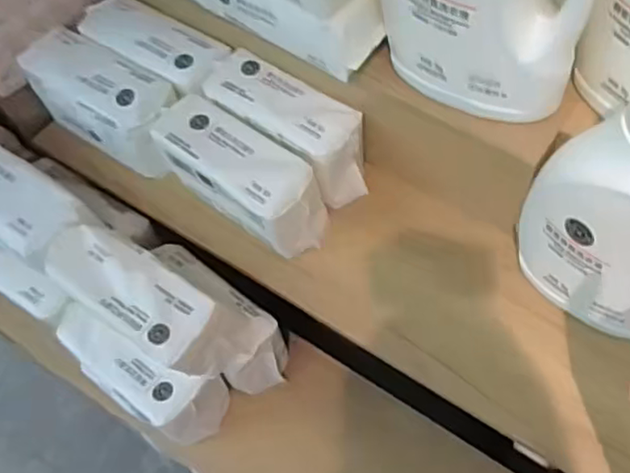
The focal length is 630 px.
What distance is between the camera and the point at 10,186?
0.764 metres

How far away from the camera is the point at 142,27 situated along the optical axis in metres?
0.828

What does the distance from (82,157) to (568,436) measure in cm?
69.3

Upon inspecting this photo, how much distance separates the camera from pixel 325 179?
0.714 m

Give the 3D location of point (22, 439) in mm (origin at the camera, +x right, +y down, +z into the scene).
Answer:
(-643, 462, 1562)

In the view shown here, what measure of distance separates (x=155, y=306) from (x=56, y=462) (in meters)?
1.038

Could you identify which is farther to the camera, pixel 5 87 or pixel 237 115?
pixel 5 87

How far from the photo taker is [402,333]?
26.89 inches

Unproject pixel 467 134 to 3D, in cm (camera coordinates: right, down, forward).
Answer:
(16.1, -10.7, 64.5)

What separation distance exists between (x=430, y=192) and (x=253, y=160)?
211 millimetres

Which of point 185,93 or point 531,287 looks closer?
point 531,287

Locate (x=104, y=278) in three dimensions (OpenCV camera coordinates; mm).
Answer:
(-208, 44, 694)

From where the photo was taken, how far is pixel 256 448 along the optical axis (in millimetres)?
776

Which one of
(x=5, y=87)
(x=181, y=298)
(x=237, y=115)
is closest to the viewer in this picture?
(x=181, y=298)

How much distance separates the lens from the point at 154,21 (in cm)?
82.8

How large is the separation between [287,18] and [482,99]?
0.212 m

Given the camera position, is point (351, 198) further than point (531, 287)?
Yes

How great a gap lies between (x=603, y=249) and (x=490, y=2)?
23.6 centimetres

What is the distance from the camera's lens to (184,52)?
796mm

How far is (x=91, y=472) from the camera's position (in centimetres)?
145.5

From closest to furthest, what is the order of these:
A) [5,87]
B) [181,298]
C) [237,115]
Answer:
[181,298] → [237,115] → [5,87]

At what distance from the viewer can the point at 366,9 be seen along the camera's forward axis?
626 millimetres

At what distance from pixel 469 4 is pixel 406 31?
0.319 feet
